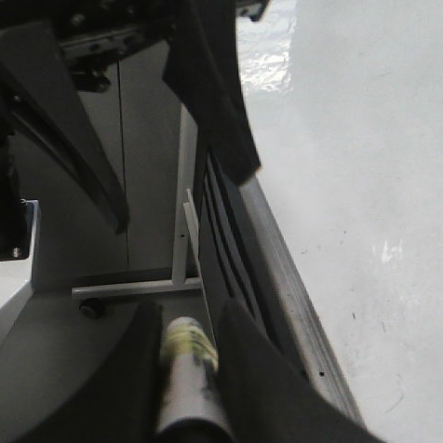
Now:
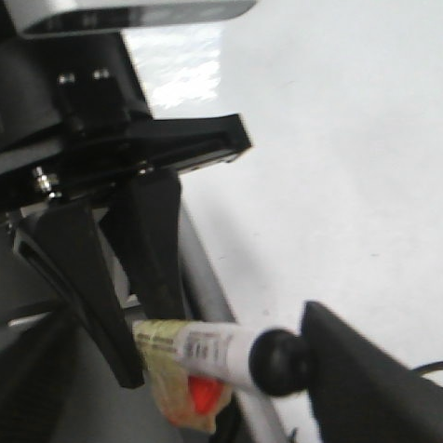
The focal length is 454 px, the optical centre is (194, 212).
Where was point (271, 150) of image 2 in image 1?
[365, 144]
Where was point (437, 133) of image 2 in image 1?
out of view
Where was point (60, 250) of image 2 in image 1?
moved
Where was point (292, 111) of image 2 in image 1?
[393, 104]
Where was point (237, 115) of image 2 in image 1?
moved
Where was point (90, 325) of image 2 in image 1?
moved
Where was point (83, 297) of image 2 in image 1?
moved
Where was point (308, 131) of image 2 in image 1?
[411, 127]
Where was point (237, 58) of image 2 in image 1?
[333, 44]
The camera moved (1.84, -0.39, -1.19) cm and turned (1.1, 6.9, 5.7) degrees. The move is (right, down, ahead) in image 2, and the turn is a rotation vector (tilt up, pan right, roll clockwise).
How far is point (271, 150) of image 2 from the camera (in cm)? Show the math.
Same point in image 1: (365, 144)
Lens distortion: small
Without the rotation = (365, 144) rotated by (-1.1, -6.9, -5.7) degrees = (298, 142)
Disparity in x = 298 - 271 = 27 px
Pixels from centre = 298 - 194 = 104 px
Depth = (focal length · move right - pixels from centre · move ahead) / disparity = (454 · 1.84 - 104 · (-1.19)) / 27 = (835.36 - (-123.76)) / 27 = 959.12 / 27 = 35.5 cm
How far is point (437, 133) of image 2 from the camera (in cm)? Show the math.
Same point in image 1: out of view, so can't triangulate
Depth ≈ 27.6 cm
